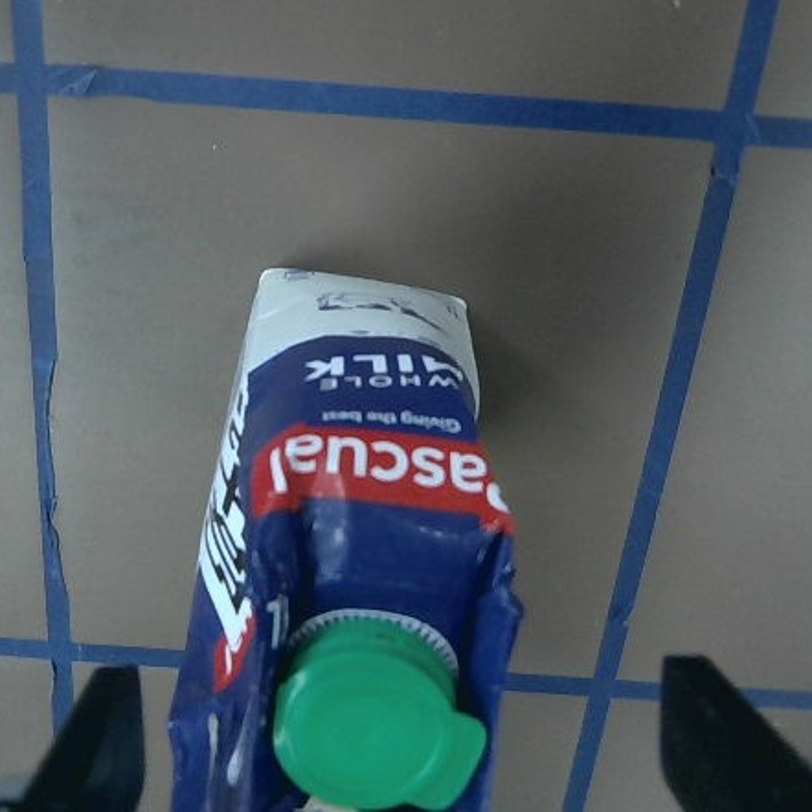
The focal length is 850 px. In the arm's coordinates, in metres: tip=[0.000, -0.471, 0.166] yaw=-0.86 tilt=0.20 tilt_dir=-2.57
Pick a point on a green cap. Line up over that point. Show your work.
Green cap: at (372, 733)
Going straight down, the gripper lands at: (395, 678)
Gap right in the image ≈ -0.005 m
Gap up in the image ≈ 0.005 m (measured in the arm's xy plane; from this camera angle, the point appears below the landing spot)
Image right, in the arm's axes = (cos(yaw), sin(yaw)) = (cos(-0.86), sin(-0.86)) = (0.652, -0.758)
Image up, in the arm's axes = (-sin(yaw), cos(yaw)) = (0.758, 0.652)
Move = gap right × image right + gap up × image up = -0.005 × (0.652, -0.758) + 0.005 × (0.758, 0.652) = (0.001, 0.007) m
New position = tip + move = (0.000, -0.471) + (0.001, 0.007) = (0.001, -0.464) m
Distance to move = √(0.001² + 0.007²) = 0.007 m
Lined up before moving (within 0.02 m)? 0.007 < 0.02, so yes
